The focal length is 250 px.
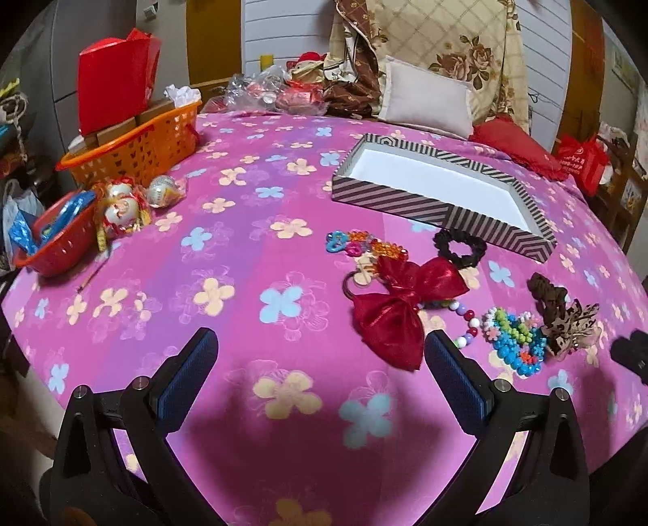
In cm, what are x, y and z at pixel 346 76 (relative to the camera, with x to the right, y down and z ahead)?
(10.6, -76.9, 80.2)

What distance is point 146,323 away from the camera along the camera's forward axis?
18.0 centimetres

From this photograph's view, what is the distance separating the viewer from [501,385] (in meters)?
0.06

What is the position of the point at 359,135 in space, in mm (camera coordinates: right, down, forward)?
(95, -316, 549)

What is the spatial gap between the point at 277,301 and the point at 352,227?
0.13 metres

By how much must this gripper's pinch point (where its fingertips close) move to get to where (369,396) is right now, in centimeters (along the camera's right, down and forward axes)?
(3.4, 5.5, 2.0)

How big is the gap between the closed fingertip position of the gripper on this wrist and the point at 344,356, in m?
0.06

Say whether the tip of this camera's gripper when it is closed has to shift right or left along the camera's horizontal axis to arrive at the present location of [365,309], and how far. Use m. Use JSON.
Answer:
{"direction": "right", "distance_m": 0.033}

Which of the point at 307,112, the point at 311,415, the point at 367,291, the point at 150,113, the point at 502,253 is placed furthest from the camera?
the point at 307,112

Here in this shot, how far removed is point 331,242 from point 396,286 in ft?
0.27

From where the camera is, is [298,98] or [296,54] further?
[296,54]

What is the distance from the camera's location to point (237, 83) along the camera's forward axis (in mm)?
657

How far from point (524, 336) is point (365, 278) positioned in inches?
6.51

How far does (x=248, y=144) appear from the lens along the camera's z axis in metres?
0.48

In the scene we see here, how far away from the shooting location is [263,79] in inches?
31.23

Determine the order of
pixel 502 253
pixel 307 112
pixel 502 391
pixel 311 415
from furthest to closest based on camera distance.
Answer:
1. pixel 307 112
2. pixel 502 253
3. pixel 311 415
4. pixel 502 391

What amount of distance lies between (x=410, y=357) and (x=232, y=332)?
135mm

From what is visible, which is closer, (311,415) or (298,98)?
(311,415)

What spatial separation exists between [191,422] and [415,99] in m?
1.12

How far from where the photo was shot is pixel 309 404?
0.480ft

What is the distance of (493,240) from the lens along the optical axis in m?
0.27

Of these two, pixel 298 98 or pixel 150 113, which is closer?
pixel 150 113

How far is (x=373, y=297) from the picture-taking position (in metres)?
0.18

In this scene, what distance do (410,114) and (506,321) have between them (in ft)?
2.98

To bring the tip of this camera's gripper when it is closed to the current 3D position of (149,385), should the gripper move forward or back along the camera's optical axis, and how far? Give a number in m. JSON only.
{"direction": "back", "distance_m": 0.069}

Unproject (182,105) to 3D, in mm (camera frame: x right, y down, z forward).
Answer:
(-277, -321, 371)

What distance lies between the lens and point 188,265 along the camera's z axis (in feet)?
0.76
